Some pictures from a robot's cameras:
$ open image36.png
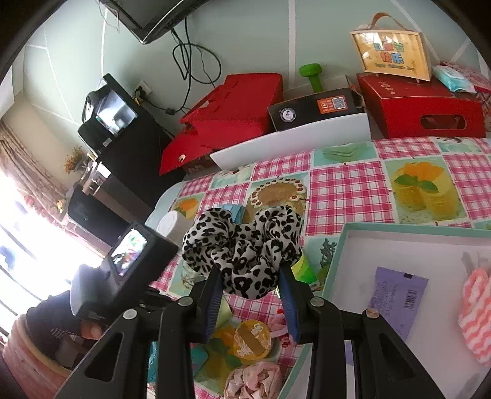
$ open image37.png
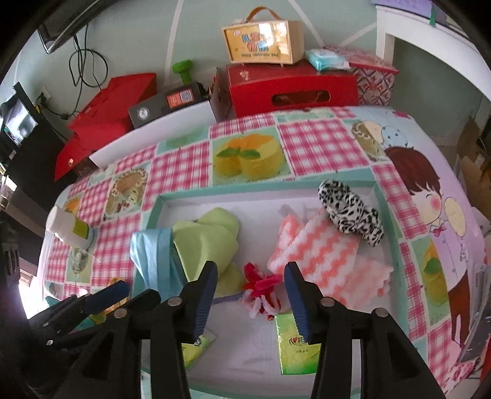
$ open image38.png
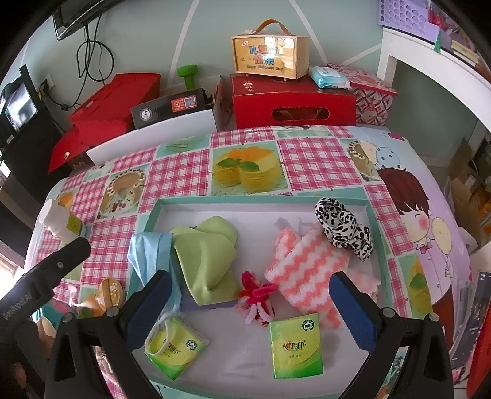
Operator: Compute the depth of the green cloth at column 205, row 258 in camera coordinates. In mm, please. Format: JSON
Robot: {"value_mm": 174}
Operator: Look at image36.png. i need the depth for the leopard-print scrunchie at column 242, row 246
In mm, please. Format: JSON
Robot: {"value_mm": 119}
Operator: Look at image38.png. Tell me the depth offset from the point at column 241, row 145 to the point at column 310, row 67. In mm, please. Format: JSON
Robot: {"value_mm": 87}
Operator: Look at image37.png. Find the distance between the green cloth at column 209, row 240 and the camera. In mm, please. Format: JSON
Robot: {"value_mm": 177}
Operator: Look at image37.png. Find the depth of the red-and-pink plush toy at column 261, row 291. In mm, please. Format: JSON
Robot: {"value_mm": 161}
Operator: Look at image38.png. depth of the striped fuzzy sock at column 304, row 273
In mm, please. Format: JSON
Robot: {"value_mm": 167}
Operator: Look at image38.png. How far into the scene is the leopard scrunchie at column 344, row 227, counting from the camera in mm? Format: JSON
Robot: {"value_mm": 160}
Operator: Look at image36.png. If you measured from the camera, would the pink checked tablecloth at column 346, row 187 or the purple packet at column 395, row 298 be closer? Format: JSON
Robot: {"value": "purple packet"}
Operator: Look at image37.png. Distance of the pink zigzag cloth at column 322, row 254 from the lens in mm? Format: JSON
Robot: {"value_mm": 157}
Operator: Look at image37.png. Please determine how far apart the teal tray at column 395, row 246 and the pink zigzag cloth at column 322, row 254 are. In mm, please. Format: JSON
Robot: {"value_mm": 91}
